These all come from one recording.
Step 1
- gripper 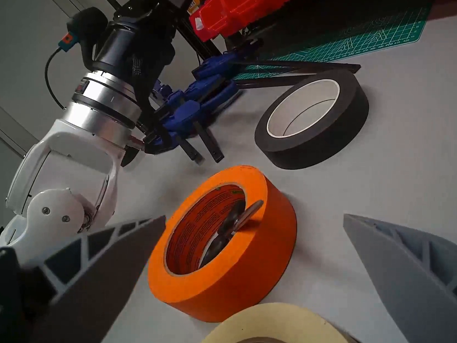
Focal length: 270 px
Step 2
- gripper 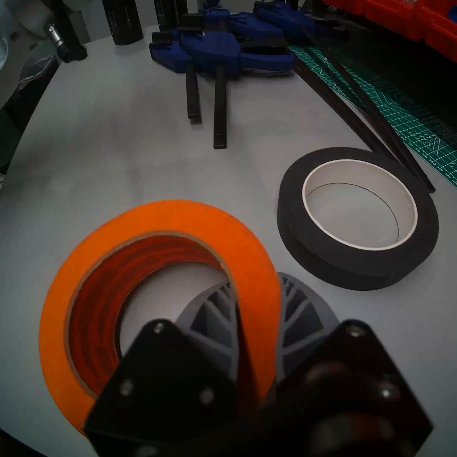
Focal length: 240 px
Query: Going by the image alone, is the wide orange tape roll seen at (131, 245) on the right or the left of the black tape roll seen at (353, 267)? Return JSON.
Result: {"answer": "left"}
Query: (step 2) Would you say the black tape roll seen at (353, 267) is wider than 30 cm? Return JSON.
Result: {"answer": false}
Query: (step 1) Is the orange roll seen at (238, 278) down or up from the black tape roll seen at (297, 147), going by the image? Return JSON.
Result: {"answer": "down"}
